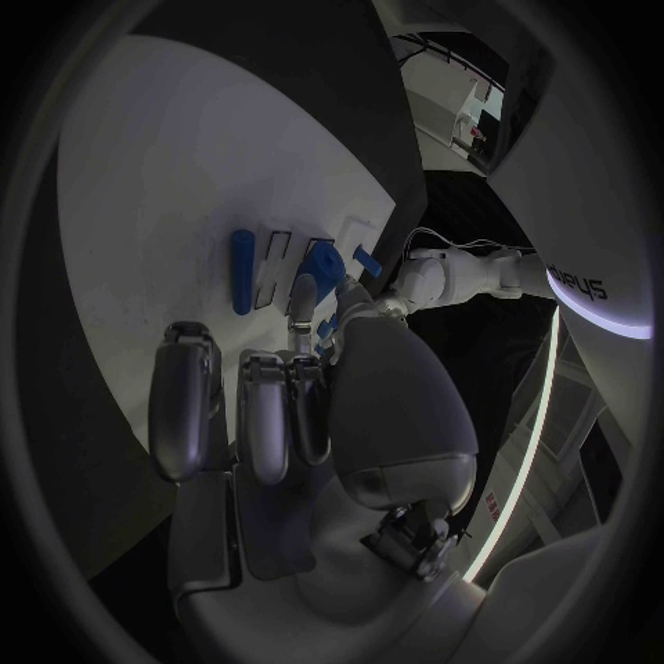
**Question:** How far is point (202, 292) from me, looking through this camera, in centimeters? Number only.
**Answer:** 10.4

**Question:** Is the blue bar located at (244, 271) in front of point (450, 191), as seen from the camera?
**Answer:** Yes

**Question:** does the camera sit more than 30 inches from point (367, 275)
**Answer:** No

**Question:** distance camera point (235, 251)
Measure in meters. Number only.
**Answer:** 0.101

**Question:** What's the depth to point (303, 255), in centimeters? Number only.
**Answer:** 14.7

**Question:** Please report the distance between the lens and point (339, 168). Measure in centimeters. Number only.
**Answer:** 13.9

